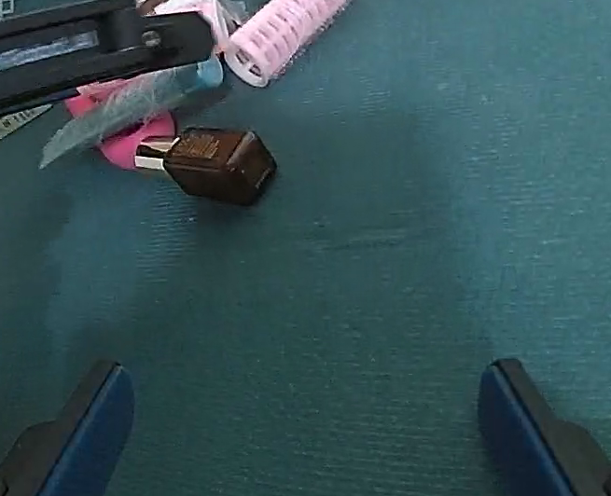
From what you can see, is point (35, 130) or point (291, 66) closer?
point (291, 66)

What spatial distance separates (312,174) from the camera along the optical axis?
0.19 meters

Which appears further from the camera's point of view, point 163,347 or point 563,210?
point 163,347

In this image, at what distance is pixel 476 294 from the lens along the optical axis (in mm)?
140

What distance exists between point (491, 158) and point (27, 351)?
0.601 feet

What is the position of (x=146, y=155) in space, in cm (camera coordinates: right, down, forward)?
(-6.2, -3.6, 21.4)

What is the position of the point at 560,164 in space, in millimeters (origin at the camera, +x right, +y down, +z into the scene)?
(72, -23, 150)

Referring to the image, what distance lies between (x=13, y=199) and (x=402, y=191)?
22.3cm

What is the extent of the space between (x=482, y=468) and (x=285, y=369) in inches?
2.35

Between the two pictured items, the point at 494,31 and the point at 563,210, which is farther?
the point at 494,31

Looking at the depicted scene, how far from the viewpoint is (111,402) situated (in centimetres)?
10.5

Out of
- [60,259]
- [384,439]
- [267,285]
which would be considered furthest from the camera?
[60,259]

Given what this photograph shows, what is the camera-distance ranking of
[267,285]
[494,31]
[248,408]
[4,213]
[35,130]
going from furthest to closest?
[35,130]
[4,213]
[494,31]
[267,285]
[248,408]

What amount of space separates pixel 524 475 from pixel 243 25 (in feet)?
0.64

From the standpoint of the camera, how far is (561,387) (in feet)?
0.38

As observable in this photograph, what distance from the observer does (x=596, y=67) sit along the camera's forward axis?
164 millimetres

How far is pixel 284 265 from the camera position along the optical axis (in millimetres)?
174

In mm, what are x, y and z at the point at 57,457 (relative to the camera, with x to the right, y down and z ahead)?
(-40, 34, 82)

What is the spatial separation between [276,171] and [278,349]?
71 mm

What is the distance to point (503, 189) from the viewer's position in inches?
6.07

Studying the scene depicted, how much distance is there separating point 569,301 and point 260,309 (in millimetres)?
87

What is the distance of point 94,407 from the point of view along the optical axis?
9.8 cm

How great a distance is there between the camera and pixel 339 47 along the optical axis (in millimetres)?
231
